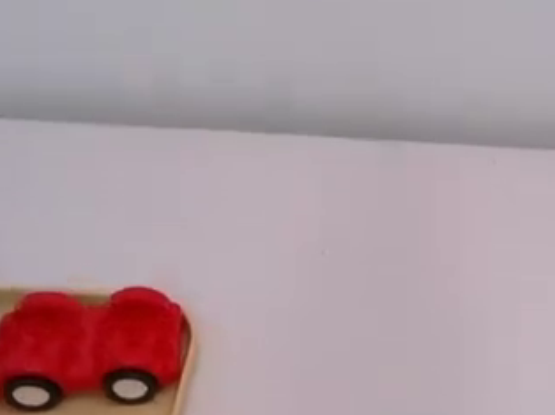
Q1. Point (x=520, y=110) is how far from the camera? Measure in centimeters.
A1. Approximately 54.9 cm.

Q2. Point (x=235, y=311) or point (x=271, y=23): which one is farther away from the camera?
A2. Point (x=271, y=23).

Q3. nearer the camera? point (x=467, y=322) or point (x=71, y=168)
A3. Point (x=467, y=322).

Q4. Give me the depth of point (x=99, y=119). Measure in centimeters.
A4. Approximately 61.4 cm.

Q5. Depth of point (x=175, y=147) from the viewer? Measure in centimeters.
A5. Approximately 55.8 cm.

